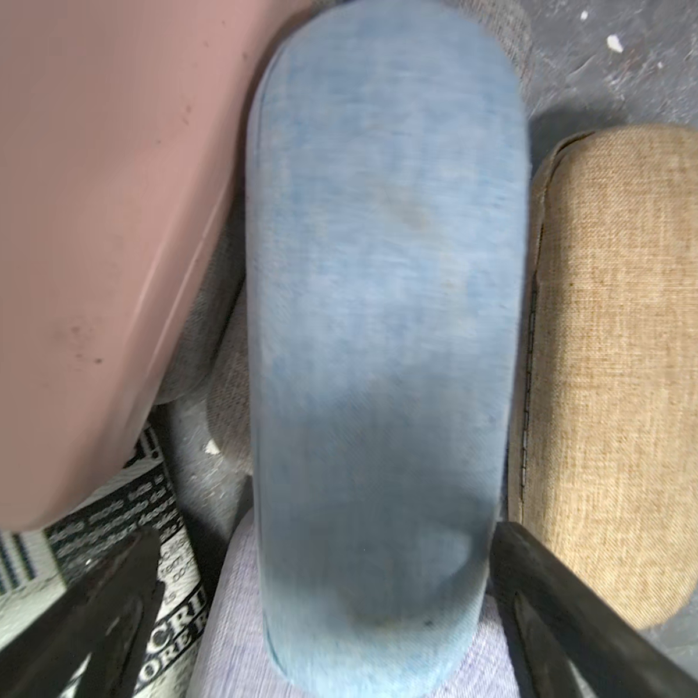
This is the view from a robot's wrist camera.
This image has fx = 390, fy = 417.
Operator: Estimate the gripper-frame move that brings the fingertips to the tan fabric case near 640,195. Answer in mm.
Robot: Right: 91 millimeters, up: 71 millimeters and forward: 55 millimeters
